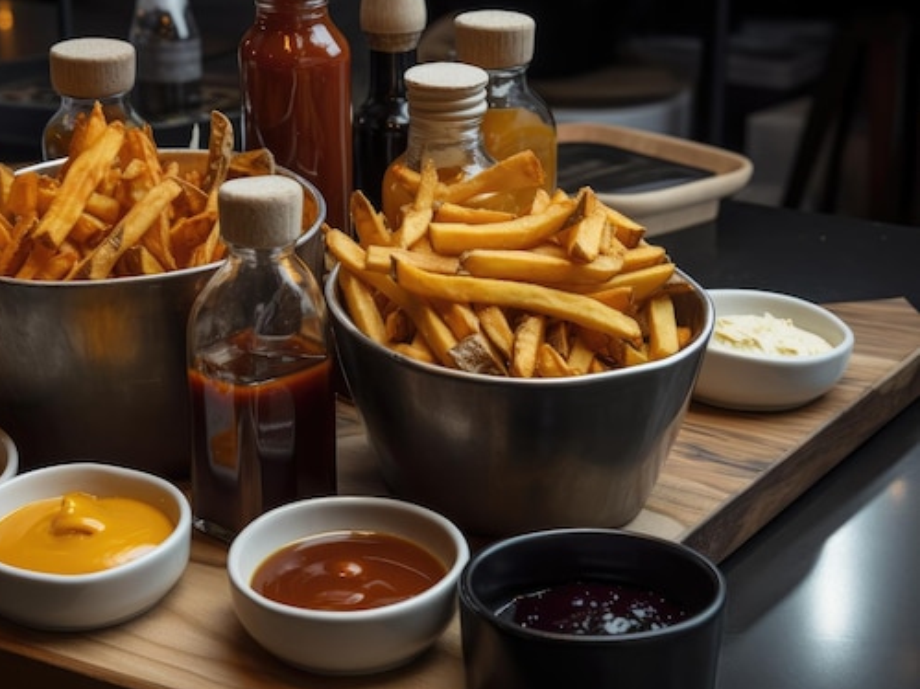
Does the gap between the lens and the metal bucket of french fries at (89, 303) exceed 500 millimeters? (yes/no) Yes
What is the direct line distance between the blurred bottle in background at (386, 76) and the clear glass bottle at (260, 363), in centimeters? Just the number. 18.7
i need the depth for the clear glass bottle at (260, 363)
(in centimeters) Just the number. 88.9
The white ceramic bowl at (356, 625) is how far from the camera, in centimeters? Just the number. 81.7
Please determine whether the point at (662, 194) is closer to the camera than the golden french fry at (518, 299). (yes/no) No
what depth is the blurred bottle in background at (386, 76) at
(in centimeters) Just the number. 103.0
